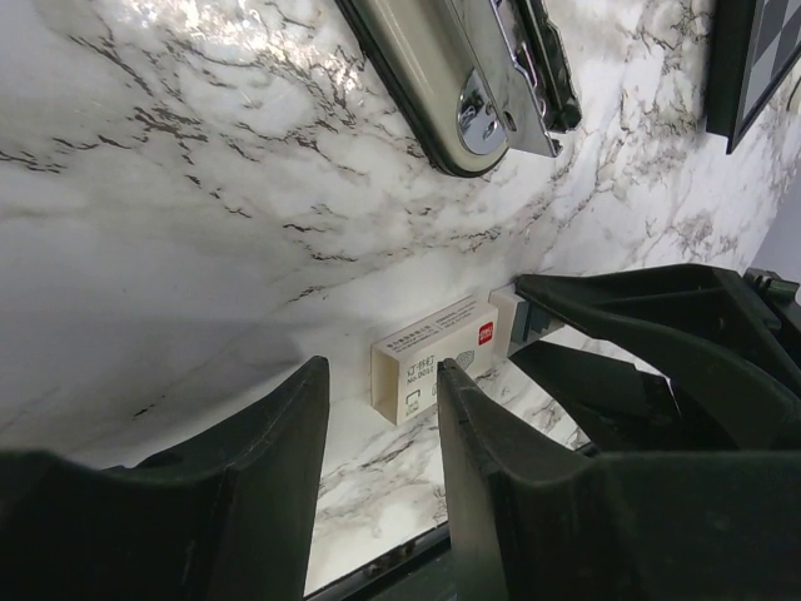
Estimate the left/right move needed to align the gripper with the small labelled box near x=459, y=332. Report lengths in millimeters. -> Right by 27 mm
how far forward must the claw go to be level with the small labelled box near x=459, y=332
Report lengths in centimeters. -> 3.0 cm
